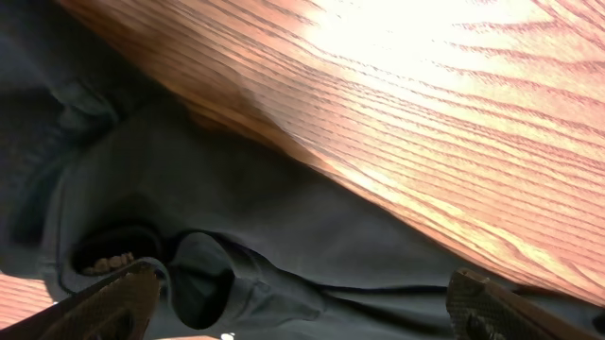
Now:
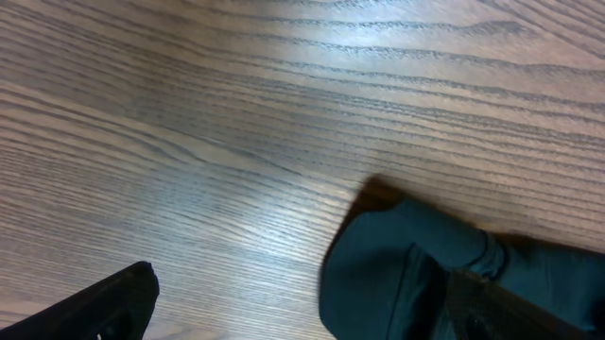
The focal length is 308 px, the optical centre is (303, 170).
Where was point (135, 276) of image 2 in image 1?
on the gripper
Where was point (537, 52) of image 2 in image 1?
out of view
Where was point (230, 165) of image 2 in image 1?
[314, 166]
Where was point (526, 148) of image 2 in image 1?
[592, 183]
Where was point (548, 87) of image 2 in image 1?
out of view
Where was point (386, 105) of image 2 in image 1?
[474, 127]
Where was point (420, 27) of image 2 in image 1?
[525, 58]
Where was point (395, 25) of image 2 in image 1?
[503, 52]
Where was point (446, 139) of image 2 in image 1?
[521, 165]
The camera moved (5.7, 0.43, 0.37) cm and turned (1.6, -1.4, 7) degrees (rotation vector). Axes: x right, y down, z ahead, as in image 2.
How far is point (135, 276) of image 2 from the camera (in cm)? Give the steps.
In image 1: it moves with the camera, so can't triangulate
Estimated depth ≈ 8.4 cm
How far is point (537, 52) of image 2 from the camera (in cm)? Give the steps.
In image 1: out of view, so can't triangulate
Estimated depth ≈ 17.7 cm
